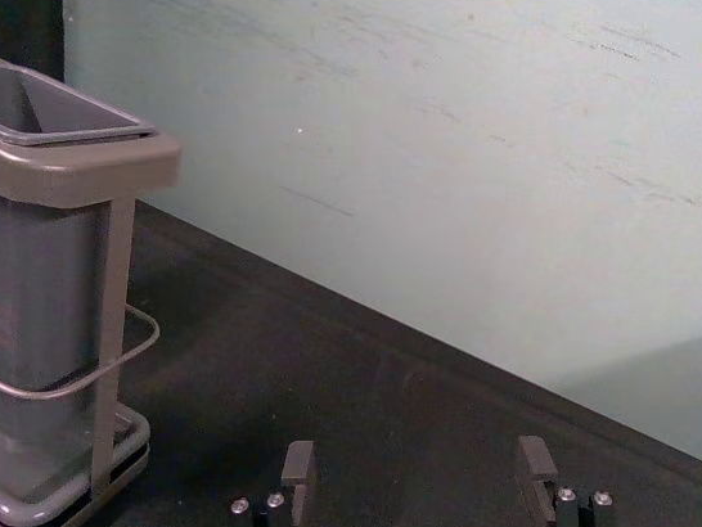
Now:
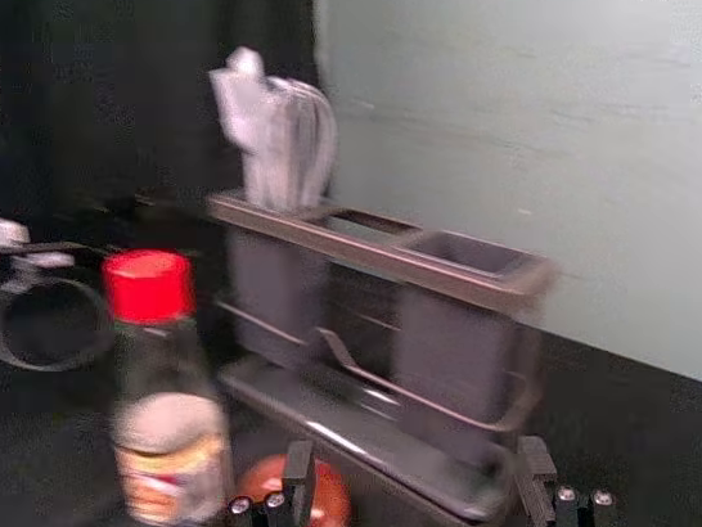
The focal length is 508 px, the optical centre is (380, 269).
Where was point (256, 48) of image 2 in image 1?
out of view
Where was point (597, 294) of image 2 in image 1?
[364, 233]
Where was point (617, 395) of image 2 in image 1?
[333, 343]
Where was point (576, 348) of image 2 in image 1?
[305, 287]
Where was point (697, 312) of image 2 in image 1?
[454, 262]
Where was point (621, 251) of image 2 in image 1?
[393, 189]
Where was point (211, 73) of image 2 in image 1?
out of view
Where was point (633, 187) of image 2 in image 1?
[412, 120]
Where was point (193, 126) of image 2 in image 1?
out of view
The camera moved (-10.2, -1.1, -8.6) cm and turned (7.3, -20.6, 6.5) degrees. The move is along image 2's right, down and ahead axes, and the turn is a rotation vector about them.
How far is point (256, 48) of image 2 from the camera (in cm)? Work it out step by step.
Same point in image 1: out of view, so can't triangulate
Depth by eye ~ 88.9 cm
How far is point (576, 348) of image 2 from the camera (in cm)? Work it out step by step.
Same point in image 1: (305, 287)
Lens distortion: small
With the camera's turn undone = (305, 287) rotated by (-7.3, 20.6, -6.5) degrees = (496, 352)
Disparity in x = 496 - 576 = -80 px
Pixels from centre = 496 - 380 = 116 px
Depth = (focal length * move right - pixels from centre * move ahead) / disparity = (508 * (-10.2) - 116 * (-8.6)) / (-80) = (-5181.6 - (-997.6)) / (-80) = -4184 / (-80) = 52.3 cm
